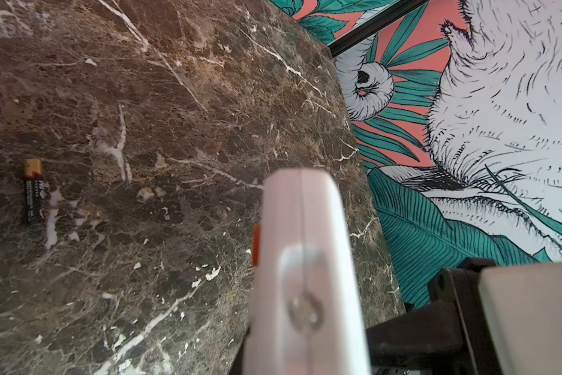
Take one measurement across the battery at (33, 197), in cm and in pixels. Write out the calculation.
True size ≈ 4.2 cm
Edge pixels: (32, 158), (35, 223)
Size in pixels = sqrt((35 - 32)^2 + (223 - 158)^2) = 65 px
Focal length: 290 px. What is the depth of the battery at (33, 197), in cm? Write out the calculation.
Depth = focal length * true size / size in pixels = 290 * 4.2 / 65 = 18.7 cm
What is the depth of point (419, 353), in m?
0.133
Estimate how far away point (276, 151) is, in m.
0.463
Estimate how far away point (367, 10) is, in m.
0.793
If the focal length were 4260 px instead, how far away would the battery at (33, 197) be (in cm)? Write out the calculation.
Depth = focal length * true size / size in pixels = 4260 * 4.2 / 65 = 275.3 cm
